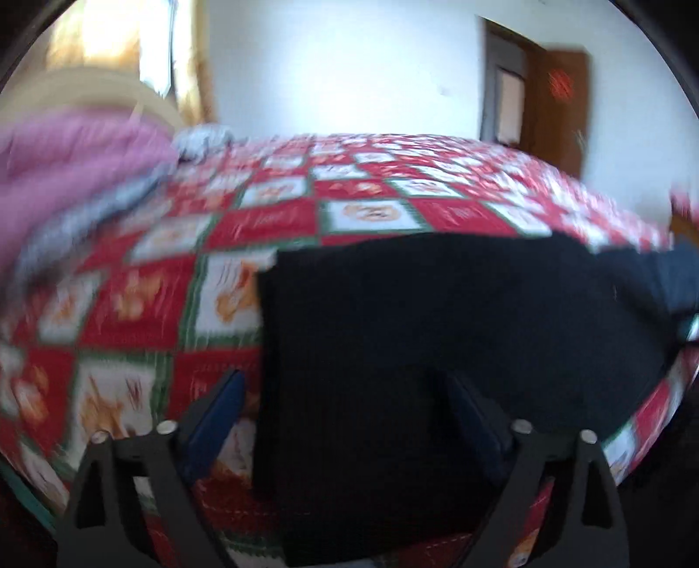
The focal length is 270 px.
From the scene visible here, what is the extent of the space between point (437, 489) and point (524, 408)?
0.164 ft

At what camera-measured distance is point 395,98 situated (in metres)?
1.836

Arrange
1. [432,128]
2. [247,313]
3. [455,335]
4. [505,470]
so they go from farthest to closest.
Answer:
[432,128], [247,313], [455,335], [505,470]

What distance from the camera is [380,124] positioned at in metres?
1.983

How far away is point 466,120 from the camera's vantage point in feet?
6.501

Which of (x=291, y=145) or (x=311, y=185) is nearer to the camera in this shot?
(x=311, y=185)

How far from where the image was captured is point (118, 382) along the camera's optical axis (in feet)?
0.356

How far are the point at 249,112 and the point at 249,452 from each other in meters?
2.426

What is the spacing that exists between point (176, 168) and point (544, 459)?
2.473 ft

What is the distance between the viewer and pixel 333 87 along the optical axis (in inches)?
67.85

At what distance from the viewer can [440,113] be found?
1940 millimetres

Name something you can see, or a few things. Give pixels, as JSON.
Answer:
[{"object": "brown door", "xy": [563, 109]}]

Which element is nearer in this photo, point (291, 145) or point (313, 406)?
point (313, 406)

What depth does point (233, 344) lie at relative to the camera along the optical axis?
131 millimetres

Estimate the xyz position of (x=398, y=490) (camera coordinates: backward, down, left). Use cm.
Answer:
(-7.0, 6.3, -1.9)

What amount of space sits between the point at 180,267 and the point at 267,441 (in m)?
0.151

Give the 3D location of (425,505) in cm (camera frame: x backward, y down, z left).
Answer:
(-6.6, 6.8, -2.8)

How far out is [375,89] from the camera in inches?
69.69
